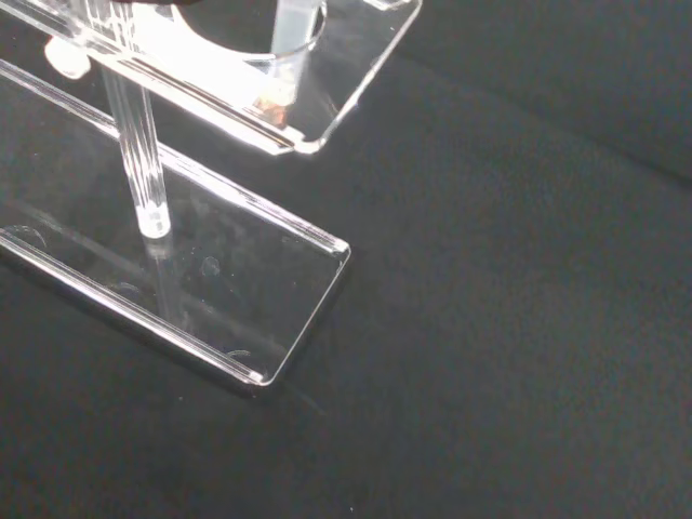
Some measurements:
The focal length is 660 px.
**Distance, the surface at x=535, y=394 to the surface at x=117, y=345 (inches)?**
8.6

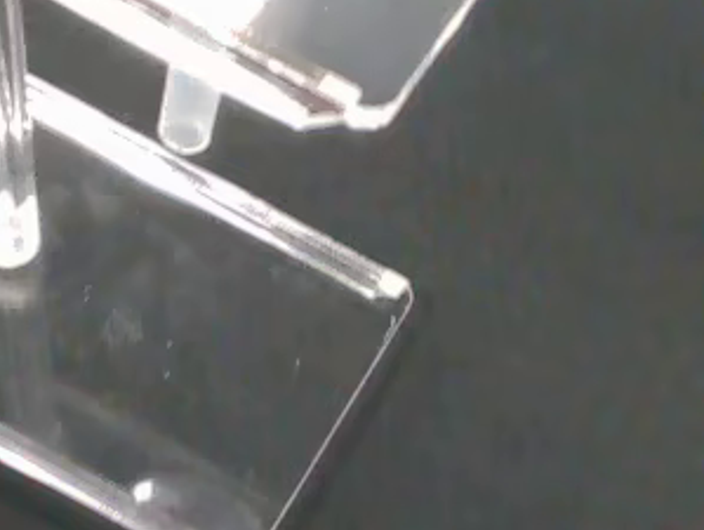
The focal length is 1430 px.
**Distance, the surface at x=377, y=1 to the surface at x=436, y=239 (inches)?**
7.9

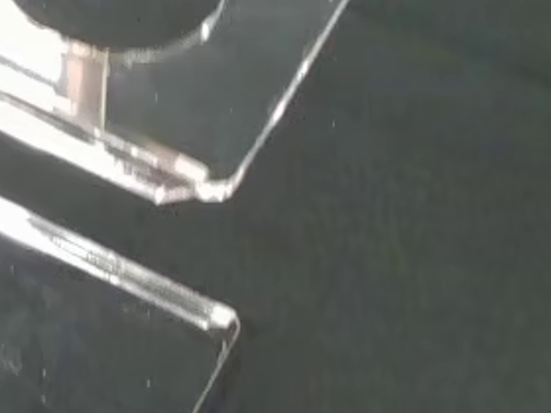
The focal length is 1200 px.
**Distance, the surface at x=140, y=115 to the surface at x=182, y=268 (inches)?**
7.8

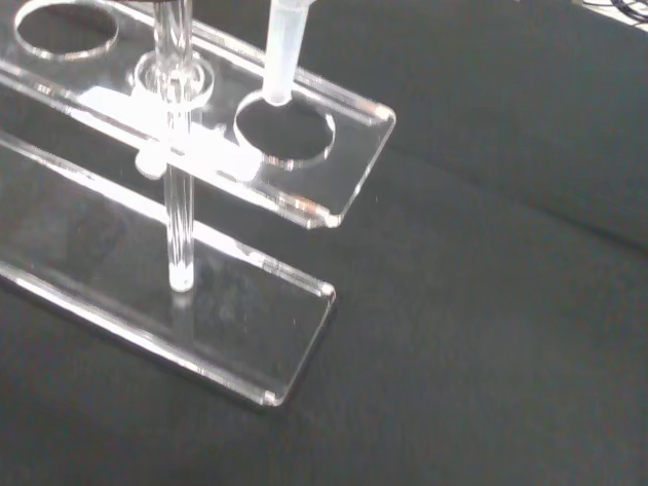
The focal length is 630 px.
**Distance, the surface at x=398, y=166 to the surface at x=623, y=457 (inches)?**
10.7

